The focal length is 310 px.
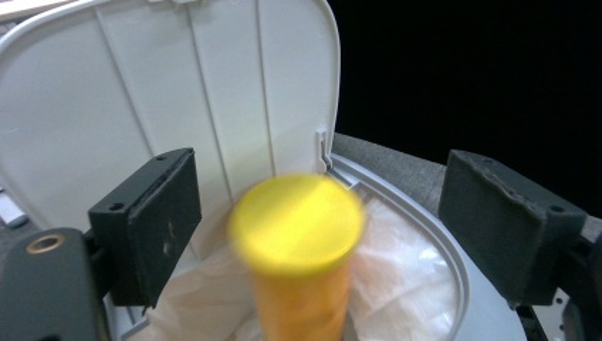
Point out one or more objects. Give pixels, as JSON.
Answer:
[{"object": "yellow-capped bottle", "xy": [298, 249]}]

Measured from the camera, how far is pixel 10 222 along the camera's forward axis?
3.934ft
